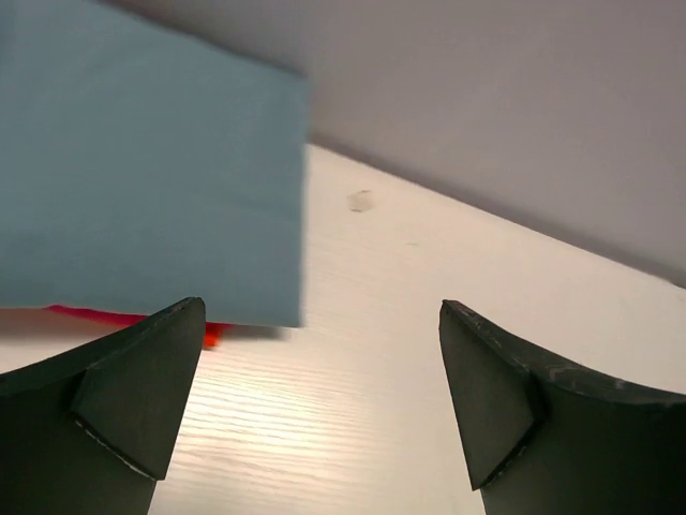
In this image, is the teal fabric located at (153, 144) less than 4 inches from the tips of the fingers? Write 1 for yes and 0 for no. 0
